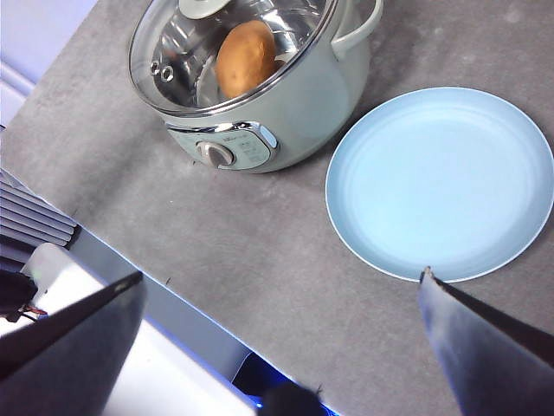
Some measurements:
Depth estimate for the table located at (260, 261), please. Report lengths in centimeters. 42.9 cm
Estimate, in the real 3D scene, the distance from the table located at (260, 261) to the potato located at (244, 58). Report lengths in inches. 8.6 in
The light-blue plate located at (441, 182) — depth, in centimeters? 38.0 cm
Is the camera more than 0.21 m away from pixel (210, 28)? Yes
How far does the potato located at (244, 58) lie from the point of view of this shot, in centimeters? 41.3 cm
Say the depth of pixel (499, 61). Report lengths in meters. 0.408 m
